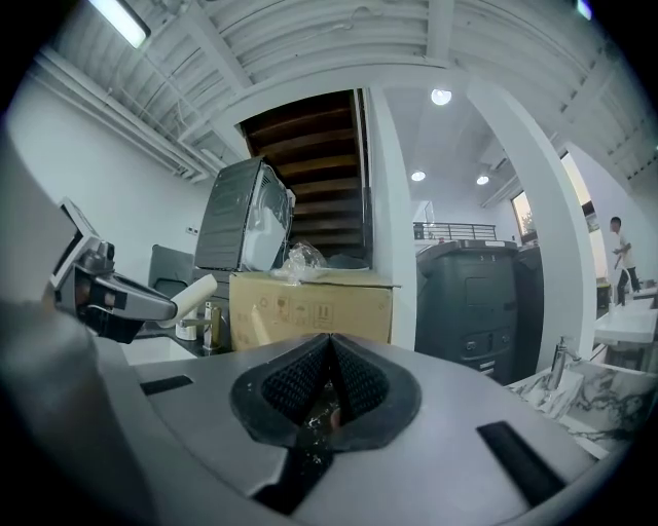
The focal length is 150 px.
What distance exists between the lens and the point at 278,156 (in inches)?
63.33

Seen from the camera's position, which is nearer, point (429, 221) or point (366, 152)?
point (366, 152)

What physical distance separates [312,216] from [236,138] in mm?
1412

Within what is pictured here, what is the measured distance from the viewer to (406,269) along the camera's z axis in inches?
22.31

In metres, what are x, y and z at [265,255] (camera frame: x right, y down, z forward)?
(-0.433, -0.028, 1.003)

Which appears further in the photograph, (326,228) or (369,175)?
(326,228)

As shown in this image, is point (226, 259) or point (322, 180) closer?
point (226, 259)

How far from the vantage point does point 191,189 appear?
1984 millimetres

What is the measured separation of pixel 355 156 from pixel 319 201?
765 millimetres

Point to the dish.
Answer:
[193,296]

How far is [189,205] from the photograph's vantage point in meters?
1.994

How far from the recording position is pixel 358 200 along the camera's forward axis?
192.1 centimetres

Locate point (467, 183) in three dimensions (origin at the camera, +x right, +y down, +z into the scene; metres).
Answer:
(4.129, -2.292, 3.487)

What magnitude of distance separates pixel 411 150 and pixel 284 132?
3076mm

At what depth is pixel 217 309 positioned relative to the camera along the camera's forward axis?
46.1cm

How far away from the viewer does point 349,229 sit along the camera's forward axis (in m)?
2.196

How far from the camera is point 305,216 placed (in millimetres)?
2193

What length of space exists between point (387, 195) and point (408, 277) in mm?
397
